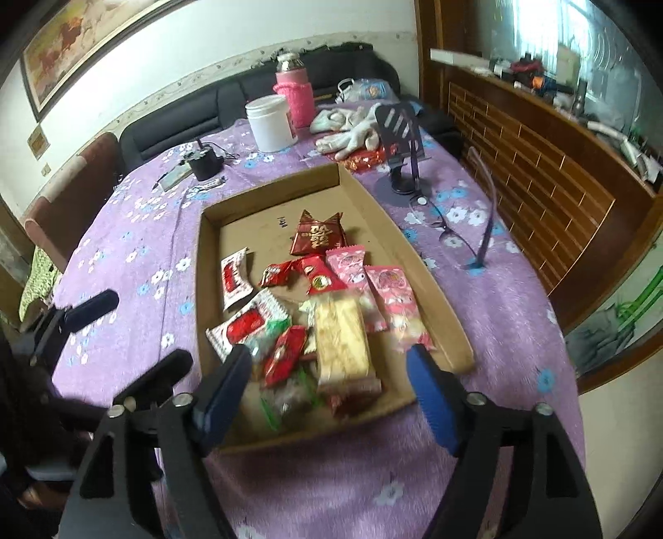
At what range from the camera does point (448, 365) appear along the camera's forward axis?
0.191 metres

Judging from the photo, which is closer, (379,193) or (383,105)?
(383,105)

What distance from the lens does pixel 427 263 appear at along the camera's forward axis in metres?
0.259

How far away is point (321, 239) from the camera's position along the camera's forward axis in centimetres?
26.0

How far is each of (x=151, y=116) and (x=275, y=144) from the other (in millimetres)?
1517

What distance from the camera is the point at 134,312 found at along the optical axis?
0.914 feet

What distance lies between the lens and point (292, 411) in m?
0.187

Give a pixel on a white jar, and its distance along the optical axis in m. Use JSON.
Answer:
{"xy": [272, 122], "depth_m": 0.407}

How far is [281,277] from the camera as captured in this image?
0.829 ft

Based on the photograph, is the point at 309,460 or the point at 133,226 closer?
the point at 309,460

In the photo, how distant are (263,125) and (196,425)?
1.602 ft

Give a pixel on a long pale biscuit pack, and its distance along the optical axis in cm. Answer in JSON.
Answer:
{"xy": [341, 344], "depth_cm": 18.2}

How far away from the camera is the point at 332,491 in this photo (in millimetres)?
143

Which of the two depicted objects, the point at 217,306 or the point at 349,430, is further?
the point at 217,306

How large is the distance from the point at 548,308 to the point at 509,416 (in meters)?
0.212

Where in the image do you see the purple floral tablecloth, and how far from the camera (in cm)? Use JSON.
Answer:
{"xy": [137, 265], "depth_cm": 33.5}

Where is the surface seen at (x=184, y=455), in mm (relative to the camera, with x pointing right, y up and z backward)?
(-39, -48, -48)

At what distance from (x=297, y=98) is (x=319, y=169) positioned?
0.898 feet

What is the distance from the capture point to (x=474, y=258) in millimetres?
249

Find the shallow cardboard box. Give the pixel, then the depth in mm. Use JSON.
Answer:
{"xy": [375, 216], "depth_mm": 277}

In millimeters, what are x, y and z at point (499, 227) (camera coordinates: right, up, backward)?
(200, 60, -249)
